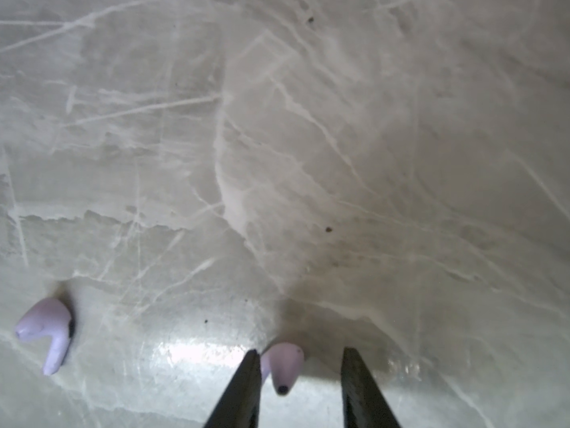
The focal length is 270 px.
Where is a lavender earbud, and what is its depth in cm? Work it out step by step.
Location: (46, 320)
Opposite edges: (31, 307), (65, 355)
Span in pixels = sqrt((65 - 31)**2 + (355 - 307)**2) = 59 px
Physical span ~ 2.5 cm
Depth = focal length * physical span / span in pixels = 270 * 2.5 / 59 = 11.4 cm
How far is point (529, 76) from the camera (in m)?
0.096
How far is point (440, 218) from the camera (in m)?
0.102
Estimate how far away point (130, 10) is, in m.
0.108
